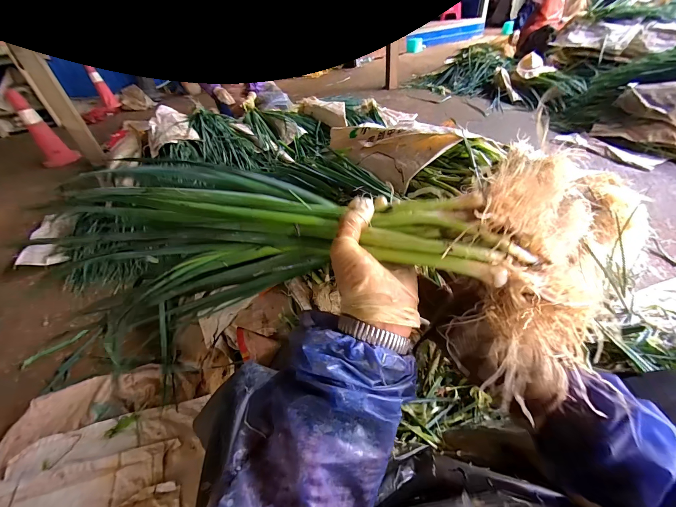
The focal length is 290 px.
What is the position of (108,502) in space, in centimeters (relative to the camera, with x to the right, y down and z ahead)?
(-52.1, 56.5, 65.9)

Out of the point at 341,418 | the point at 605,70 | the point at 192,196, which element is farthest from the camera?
the point at 605,70

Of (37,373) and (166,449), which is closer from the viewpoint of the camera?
(166,449)

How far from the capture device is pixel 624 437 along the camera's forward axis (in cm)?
23.9

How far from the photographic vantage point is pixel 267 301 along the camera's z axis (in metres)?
0.741

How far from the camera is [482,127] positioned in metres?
2.176

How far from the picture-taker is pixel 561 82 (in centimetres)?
203.7

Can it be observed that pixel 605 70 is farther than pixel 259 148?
Yes

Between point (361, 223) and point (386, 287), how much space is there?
6.4cm

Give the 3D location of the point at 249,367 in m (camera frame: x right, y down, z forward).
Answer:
(-0.139, 0.177, 0.454)

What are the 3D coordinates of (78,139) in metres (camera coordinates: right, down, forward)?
(-1.744, -0.768, 1.951)

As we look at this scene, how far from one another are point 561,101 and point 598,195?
1592 millimetres

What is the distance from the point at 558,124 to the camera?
5.853 feet

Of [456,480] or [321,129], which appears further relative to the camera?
[321,129]

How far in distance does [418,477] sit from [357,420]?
0.675 feet

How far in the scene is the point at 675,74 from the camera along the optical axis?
5.164ft

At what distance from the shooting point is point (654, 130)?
146.7 centimetres

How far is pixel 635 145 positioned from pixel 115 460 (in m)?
2.464

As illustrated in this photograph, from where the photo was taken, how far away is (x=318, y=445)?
8.34 inches

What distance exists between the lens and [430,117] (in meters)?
2.230

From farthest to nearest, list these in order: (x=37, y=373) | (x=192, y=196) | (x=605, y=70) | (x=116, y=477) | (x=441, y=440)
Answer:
(x=605, y=70), (x=37, y=373), (x=116, y=477), (x=441, y=440), (x=192, y=196)

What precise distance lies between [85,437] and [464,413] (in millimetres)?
988

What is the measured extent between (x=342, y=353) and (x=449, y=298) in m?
0.152
